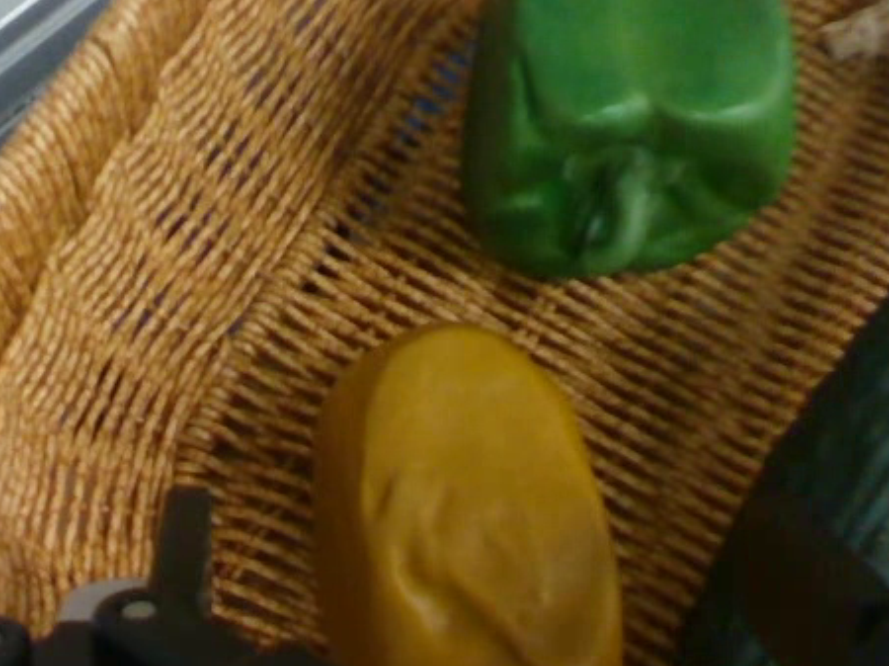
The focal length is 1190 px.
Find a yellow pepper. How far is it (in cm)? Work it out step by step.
Location: (461, 526)
Endpoints: (317, 527), (603, 512)
Apparent size = √((603 - 317)² + (527 - 512)²) = 286 px
Actual size ≈ 5.5 cm
Depth = focal length · actual size / apparent size = 1190 · 5.5 / 286 = 22.9 cm
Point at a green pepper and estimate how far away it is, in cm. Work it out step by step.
Location: (627, 135)
Endpoints: (473, 74), (793, 74)
Apparent size = 793 - 473 = 320 px
Actual size ≈ 6.7 cm
Depth = focal length · actual size / apparent size = 1190 · 6.7 / 320 = 24.9 cm
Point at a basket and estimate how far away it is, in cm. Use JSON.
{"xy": [220, 210], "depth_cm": 28.8}
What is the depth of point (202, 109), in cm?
27.7
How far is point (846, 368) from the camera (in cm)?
23.5
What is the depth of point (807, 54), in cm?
32.1
